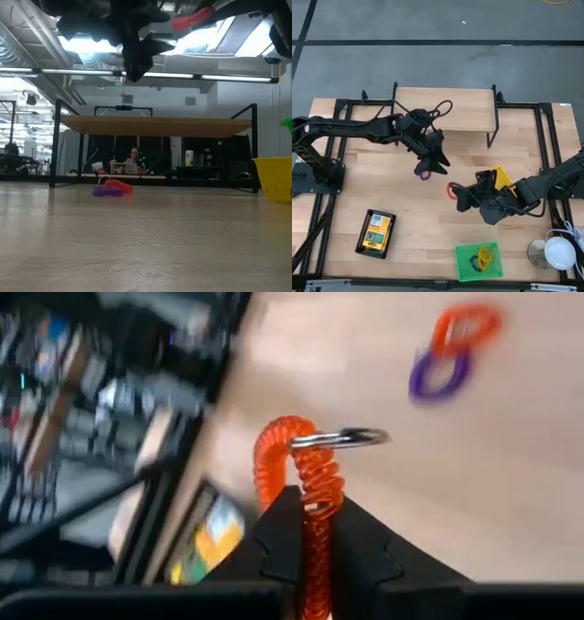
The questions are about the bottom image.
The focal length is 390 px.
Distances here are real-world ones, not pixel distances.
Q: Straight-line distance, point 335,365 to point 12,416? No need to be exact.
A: 210 centimeters
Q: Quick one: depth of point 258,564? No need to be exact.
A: 6 centimeters
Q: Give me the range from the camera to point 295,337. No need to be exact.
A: 48 centimeters
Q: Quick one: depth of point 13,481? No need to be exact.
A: 166 centimeters
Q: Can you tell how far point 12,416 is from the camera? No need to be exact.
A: 191 centimeters
